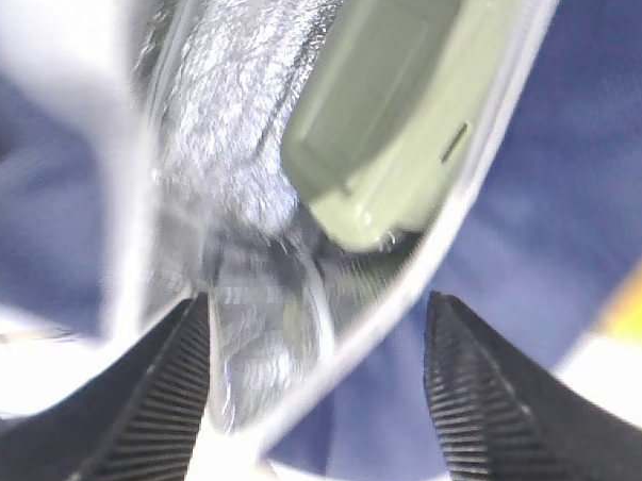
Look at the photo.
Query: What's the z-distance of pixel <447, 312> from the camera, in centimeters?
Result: The camera is 10.6 centimeters from pixel <447, 312>.
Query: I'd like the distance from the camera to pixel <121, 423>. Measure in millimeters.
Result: It's about 72 millimeters away.
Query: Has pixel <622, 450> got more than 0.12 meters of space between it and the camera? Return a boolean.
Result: false
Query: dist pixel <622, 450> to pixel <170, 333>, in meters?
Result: About 0.072 meters apart.
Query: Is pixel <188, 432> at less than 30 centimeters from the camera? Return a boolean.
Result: true
